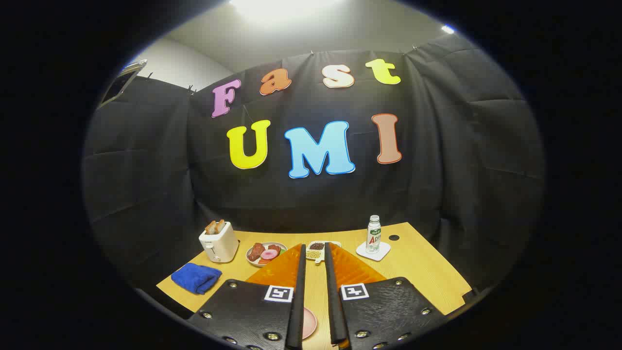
Note to self: check how much farther the bottle at (373, 234) is from the camera than the wooden table at (418, 272). In millimetres, please.

175 mm

Camera-to-toaster at (218, 242) range in millimetres?

523 mm

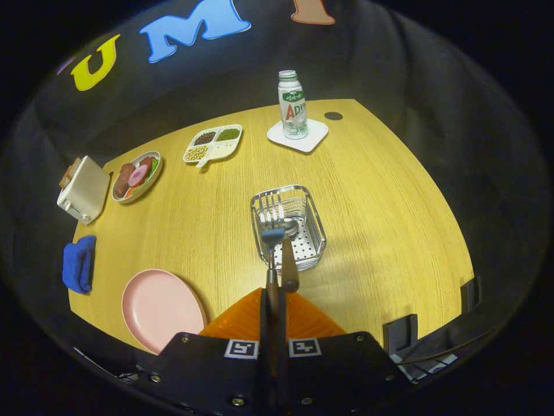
Note to self: check how much farther the white coaster at (310, 141) is from the camera than the pink plate at (160, 309). In millimetres, please.

169 mm

Camera-to-spot at pixel (249, 271) range in millimetres?

268 mm

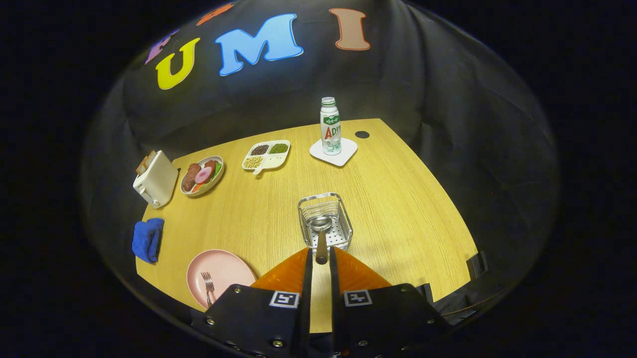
Note to self: check how much farther the spot at pixel (215, 117) is from the camera than the spot at pixel (293, 212). In millimetres, please.

193 mm

Camera-to-white coaster at (343, 154) range in millimetres?

472 mm

